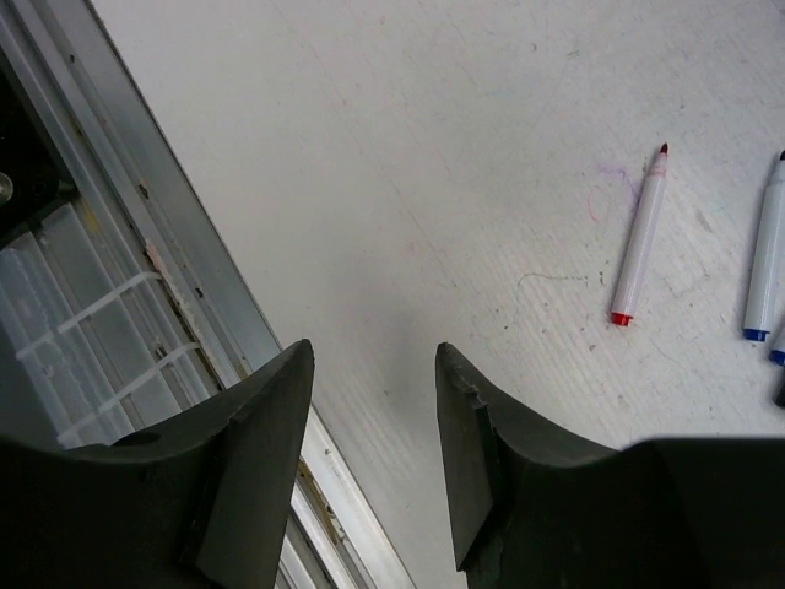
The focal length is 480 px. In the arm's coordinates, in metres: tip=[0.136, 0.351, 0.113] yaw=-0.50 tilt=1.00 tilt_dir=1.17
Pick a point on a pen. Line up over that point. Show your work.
Pen: pixel (631, 281)
Where the gripper would land: (407, 353)
Offset right in the picture ≈ 0.104 m
Offset up in the picture ≈ 0.034 m
Picture right, in the arm's axes = (cos(yaw), sin(yaw)) = (cos(-0.50), sin(-0.50)) = (0.878, -0.479)
Picture up, in the arm's axes = (-sin(yaw), cos(yaw)) = (0.479, 0.878)
Move = offset right * picture right + offset up * picture up = 0.104 * (0.878, -0.479) + 0.034 * (0.479, 0.878) = (0.108, -0.020) m
New position = tip + move = (0.136, 0.351) + (0.108, -0.020) = (0.244, 0.331) m
Distance to move = sqrt(0.108^2 + (-0.020)^2) = 0.110 m
Lined up to begin with (within 0.02 m)? 0.110 >= 0.02, so no
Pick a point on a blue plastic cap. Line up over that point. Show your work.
Blue plastic cap: pixel (751, 334)
Where the gripper would land: (407, 353)
Offset right in the picture ≈ 0.157 m
Offset up in the picture ≈ 0.009 m
Picture right, in the arm's axes = (cos(yaw), sin(yaw)) = (cos(-0.50), sin(-0.50)) = (0.878, -0.479)
Picture up, in the arm's axes = (-sin(yaw), cos(yaw)) = (0.479, 0.878)
Move = offset right * picture right + offset up * picture up = 0.157 * (0.878, -0.479) + 0.009 * (0.479, 0.878) = (0.142, -0.067) m
New position = tip + move = (0.136, 0.351) + (0.142, -0.067) = (0.278, 0.284) m
Distance to move = sqrt(0.142^2 + (-0.067)^2) = 0.157 m
Lined up to begin with (within 0.02 m)? 0.157 >= 0.02, so no
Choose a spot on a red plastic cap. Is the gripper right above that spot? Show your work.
Red plastic cap: pixel (620, 319)
Where the gripper would land: (407, 353)
Offset right in the picture ≈ 0.099 m
Offset up in the picture ≈ 0.017 m
Picture right, in the arm's axes = (cos(yaw), sin(yaw)) = (cos(-0.50), sin(-0.50)) = (0.878, -0.479)
Picture up, in the arm's axes = (-sin(yaw), cos(yaw)) = (0.479, 0.878)
Move = offset right * picture right + offset up * picture up = 0.099 * (0.878, -0.479) + 0.017 * (0.479, 0.878) = (0.095, -0.032) m
New position = tip + move = (0.136, 0.351) + (0.095, -0.032) = (0.231, 0.319) m
Distance to move = sqrt(0.095^2 + (-0.032)^2) = 0.100 m
Lined up (within 0.02 m)? 0.100 >= 0.02, so no
